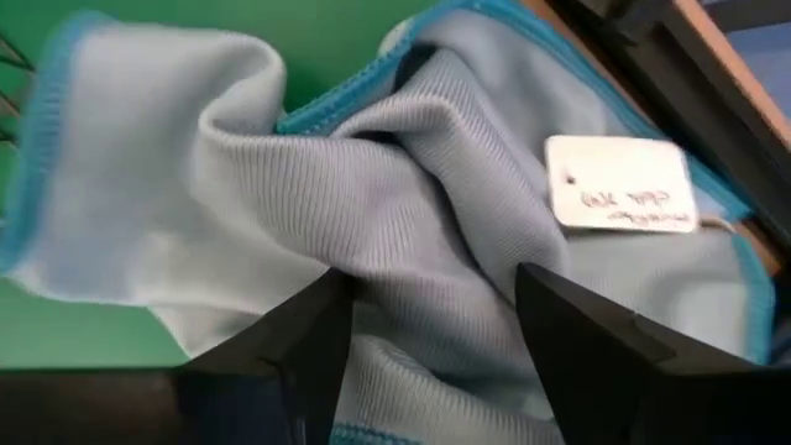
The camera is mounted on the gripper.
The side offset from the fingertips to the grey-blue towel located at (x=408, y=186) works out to 0.7 centimetres left.
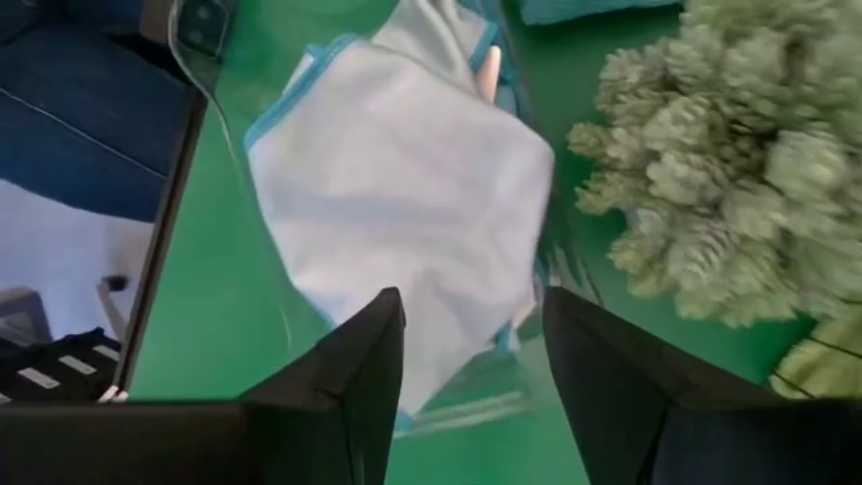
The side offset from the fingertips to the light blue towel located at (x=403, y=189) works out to 2.3 centimetres left.
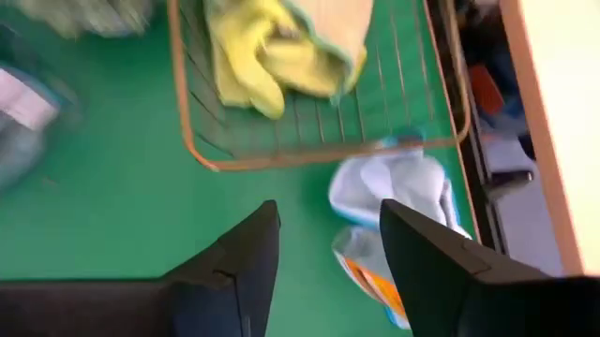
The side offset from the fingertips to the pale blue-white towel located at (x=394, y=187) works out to 7.1 centimetres right.
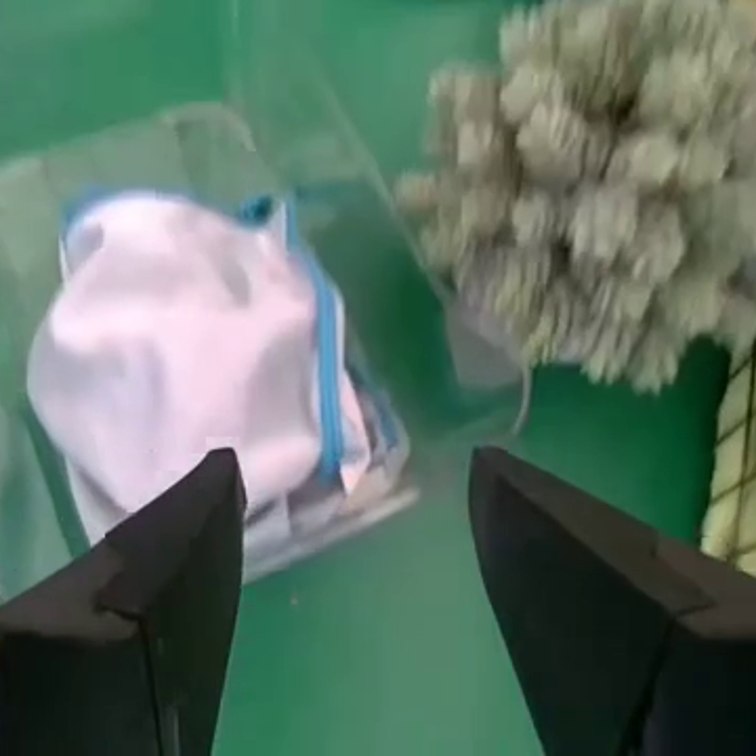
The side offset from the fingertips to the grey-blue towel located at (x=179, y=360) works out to 4.8 centimetres left.
